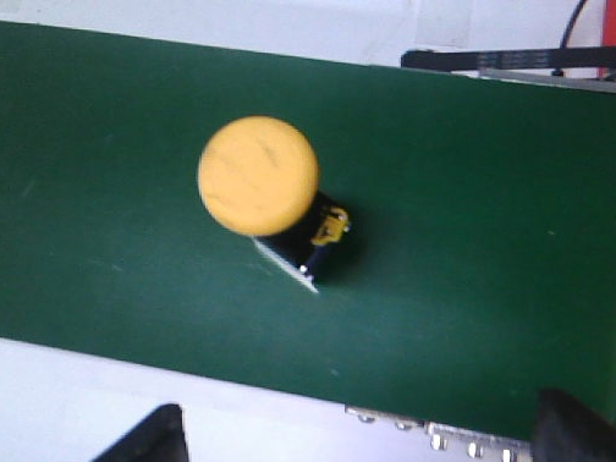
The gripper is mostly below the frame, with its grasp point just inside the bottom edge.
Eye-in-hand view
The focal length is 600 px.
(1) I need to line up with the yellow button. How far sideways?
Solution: 3.1 centimetres to the left
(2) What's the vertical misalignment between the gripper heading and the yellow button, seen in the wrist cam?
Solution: 4.1 centimetres up
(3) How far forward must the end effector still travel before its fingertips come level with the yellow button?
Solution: About 7.4 centimetres
